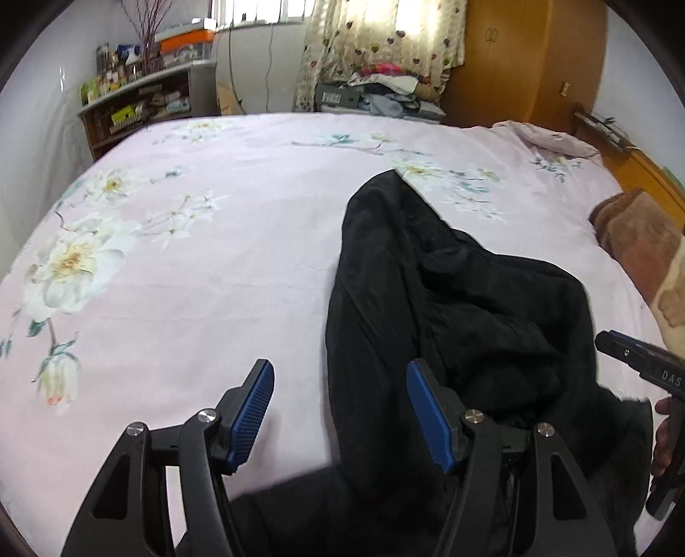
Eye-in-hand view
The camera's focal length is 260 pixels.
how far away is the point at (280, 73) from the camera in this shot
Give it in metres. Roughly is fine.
Depth: 1.09 metres.
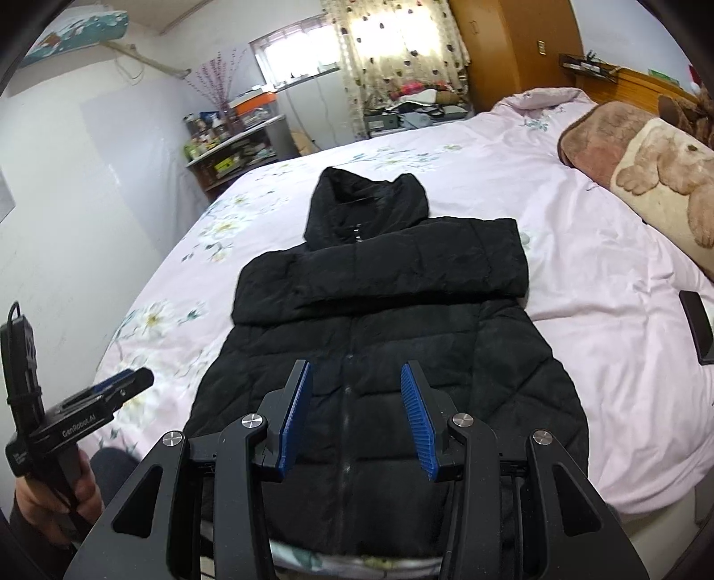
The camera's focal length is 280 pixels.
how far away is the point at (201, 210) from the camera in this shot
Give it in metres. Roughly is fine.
Depth: 1.68 metres.
